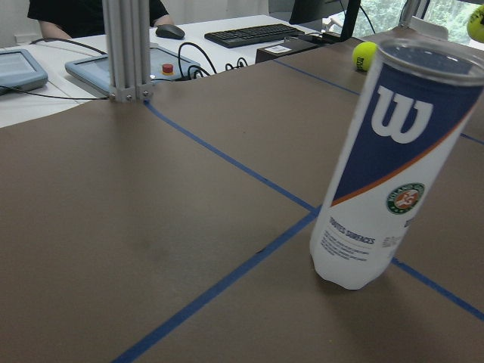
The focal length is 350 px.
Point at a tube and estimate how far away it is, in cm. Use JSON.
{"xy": [386, 167], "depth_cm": 24.5}
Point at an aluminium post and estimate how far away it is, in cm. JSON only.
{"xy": [127, 50], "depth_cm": 54.7}
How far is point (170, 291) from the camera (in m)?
0.30
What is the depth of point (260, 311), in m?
0.30
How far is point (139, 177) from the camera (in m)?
0.43
